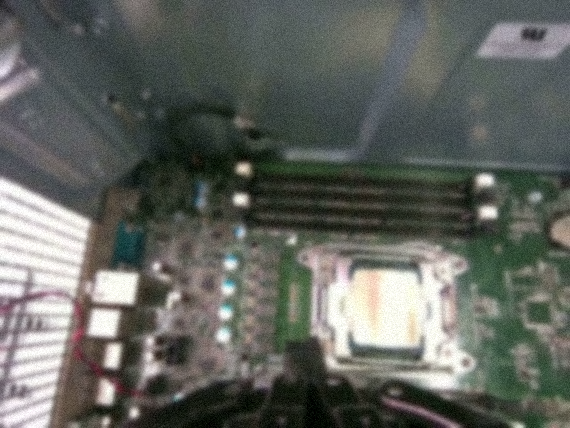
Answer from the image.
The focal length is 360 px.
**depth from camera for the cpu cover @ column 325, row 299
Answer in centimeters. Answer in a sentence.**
Its depth is about 20.7cm.

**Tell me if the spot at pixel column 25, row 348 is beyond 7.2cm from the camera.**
Yes

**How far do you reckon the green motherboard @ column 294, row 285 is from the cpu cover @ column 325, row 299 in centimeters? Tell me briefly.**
Just about 2.0cm.

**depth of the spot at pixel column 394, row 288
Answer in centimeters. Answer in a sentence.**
The spot at pixel column 394, row 288 sits about 20.4cm away.

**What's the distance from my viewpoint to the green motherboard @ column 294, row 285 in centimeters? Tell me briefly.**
About 21.3cm.

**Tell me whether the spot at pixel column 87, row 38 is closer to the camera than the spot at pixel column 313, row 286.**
Yes

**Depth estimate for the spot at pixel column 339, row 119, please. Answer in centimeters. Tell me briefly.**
Close to 19.0cm.

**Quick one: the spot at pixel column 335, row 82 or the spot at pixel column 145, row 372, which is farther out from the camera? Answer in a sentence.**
The spot at pixel column 145, row 372 sits farther back.

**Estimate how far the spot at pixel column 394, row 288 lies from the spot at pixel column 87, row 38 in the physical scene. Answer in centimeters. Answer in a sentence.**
They're about 18.9cm apart.

